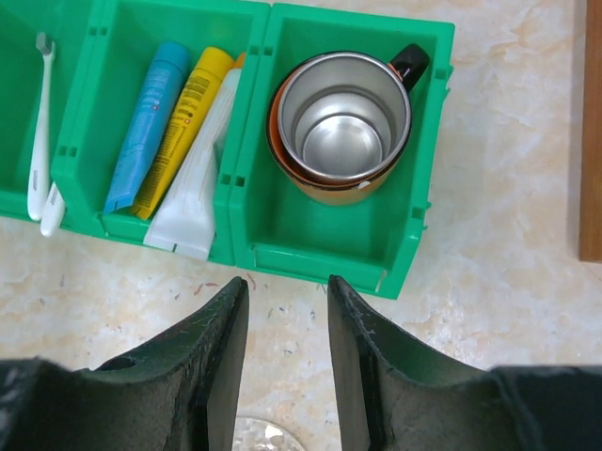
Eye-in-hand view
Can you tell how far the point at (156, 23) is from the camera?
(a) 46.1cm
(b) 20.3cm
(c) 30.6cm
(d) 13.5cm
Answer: c
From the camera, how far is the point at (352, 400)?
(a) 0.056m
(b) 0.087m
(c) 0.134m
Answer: b
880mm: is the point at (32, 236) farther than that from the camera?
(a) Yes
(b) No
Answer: b
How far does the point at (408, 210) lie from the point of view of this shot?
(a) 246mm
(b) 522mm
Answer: a
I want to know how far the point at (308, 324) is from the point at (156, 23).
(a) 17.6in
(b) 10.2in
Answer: b
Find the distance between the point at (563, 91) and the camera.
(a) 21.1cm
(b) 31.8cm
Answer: b
